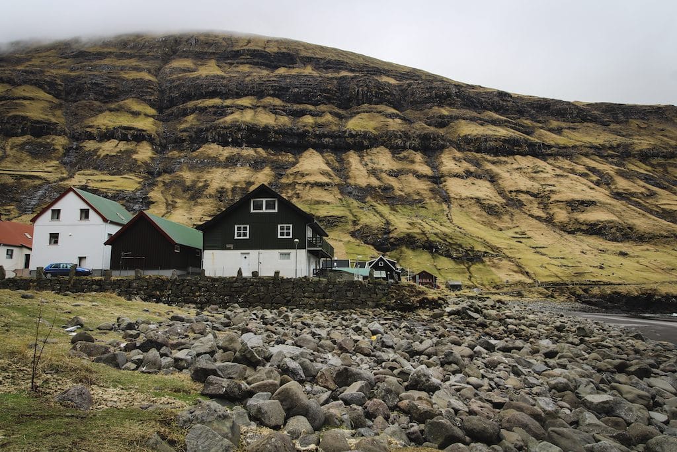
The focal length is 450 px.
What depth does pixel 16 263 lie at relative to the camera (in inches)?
2576

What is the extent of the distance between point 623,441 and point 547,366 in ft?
21.6

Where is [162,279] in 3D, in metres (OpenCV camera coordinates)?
(-13.39, 4.07, 34.53)

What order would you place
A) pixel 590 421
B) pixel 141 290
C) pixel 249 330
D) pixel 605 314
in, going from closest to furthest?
pixel 590 421
pixel 249 330
pixel 141 290
pixel 605 314

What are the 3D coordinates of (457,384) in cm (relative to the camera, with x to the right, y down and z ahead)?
(356, 472, 1356)

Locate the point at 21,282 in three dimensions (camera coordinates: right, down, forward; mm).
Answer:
(-24022, 4258, 34438)

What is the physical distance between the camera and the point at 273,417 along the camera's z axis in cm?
838

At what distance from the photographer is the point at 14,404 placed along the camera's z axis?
7.15 m

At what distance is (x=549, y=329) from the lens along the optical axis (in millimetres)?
30047

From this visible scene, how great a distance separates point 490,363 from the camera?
55.6 ft

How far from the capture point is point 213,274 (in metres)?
48.7

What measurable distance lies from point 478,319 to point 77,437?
1124 inches

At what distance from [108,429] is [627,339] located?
103 feet

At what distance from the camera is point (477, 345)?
65.1 feet

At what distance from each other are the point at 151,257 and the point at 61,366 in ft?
147

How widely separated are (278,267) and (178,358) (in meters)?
38.1

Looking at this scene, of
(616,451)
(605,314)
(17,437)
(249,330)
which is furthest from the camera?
(605,314)

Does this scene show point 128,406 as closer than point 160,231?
Yes

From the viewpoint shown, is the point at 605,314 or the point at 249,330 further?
the point at 605,314

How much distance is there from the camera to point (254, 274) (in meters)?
35.0

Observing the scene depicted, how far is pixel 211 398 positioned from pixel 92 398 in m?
2.13

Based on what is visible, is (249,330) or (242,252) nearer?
(249,330)

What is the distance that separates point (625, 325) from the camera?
4184 centimetres
